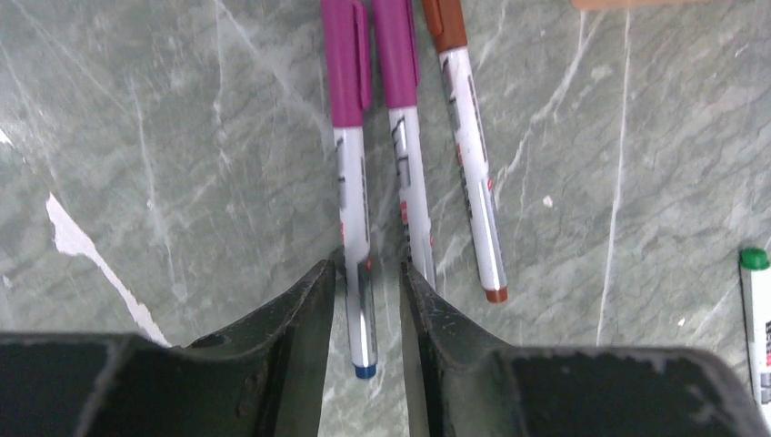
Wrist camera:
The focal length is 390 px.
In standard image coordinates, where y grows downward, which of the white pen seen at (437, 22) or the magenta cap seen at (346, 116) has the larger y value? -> the magenta cap
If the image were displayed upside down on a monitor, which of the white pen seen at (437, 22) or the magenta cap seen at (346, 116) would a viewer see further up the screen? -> the magenta cap
